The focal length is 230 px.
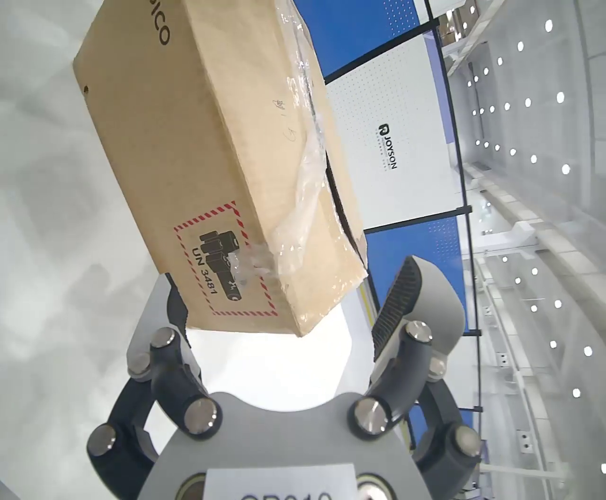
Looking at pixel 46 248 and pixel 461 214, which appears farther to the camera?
pixel 461 214

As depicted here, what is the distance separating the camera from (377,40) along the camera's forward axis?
5.773 feet

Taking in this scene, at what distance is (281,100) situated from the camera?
7.70 inches

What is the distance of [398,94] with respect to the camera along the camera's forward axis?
188.5 centimetres

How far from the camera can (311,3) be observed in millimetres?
1812

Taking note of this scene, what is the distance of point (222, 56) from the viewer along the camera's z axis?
150 mm

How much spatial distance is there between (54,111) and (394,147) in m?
2.370

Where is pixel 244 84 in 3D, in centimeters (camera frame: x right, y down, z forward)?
(-3.8, -12.3, 16.4)

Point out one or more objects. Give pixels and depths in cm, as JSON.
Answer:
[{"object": "box", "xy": [213, 142], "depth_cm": 15.7}, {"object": "red-hatched label", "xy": [222, 258], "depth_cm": 19.6}]

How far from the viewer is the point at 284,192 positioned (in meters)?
0.190

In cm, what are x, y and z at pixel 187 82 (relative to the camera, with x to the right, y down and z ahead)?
(-7.4, -11.4, 14.9)

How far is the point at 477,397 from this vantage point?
2837 millimetres

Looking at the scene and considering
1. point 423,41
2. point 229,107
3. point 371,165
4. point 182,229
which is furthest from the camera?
point 371,165

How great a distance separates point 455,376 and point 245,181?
12.593ft

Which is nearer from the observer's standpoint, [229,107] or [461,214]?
[229,107]

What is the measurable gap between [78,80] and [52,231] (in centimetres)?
16.1

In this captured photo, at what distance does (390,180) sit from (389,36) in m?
1.197

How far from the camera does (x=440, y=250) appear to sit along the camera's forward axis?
232.6cm
